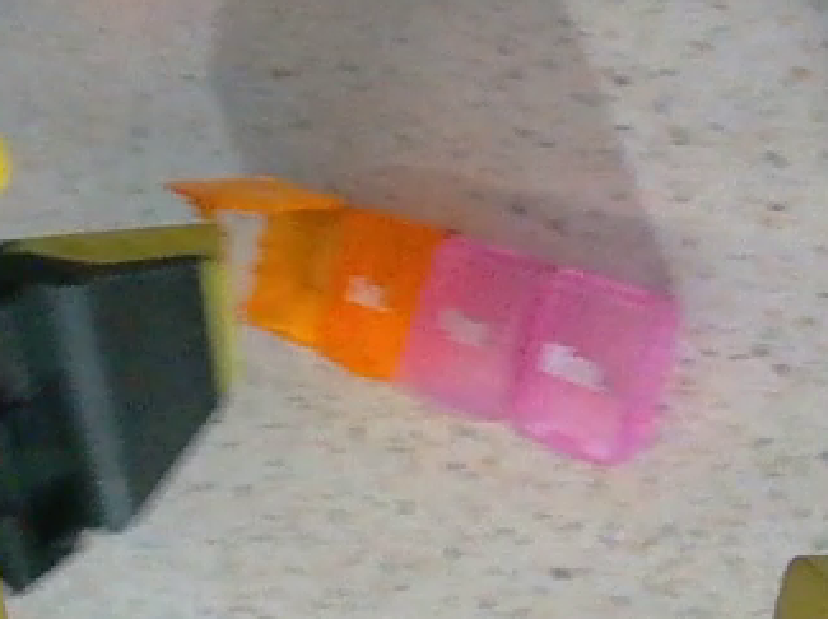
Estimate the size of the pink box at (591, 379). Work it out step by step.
Physical size ≈ 3.9 cm
Opposite edges: (573, 453), (616, 283)
Size in the image = √((616 - 573)² + (453 - 283)²) = 175 px
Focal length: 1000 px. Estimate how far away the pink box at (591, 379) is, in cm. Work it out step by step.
Depth = focal length · physical size / size in the image = 1000 · 3.9 / 175 = 22.3 cm
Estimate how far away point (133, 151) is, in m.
0.341
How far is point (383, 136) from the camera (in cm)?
28.2
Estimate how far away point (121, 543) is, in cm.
33.2
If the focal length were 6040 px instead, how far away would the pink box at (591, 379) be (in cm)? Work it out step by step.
Depth = focal length · physical size / size in the image = 6040 · 3.9 / 175 = 134.6 cm
